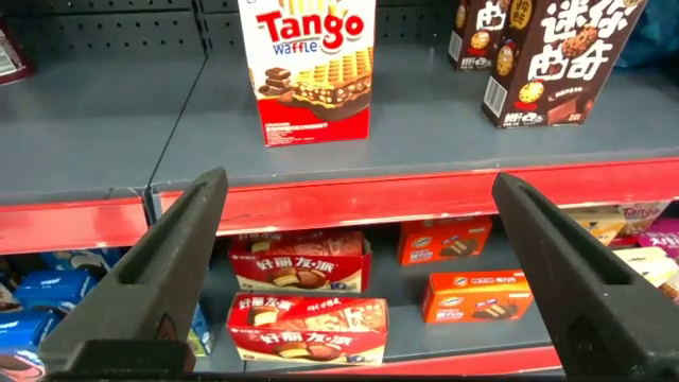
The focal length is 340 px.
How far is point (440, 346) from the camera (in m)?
0.57
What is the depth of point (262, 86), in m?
0.29
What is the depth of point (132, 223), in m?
0.28
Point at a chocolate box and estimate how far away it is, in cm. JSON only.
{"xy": [552, 58], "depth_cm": 28.7}
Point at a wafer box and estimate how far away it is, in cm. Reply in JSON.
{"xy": [313, 69], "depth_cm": 29.2}
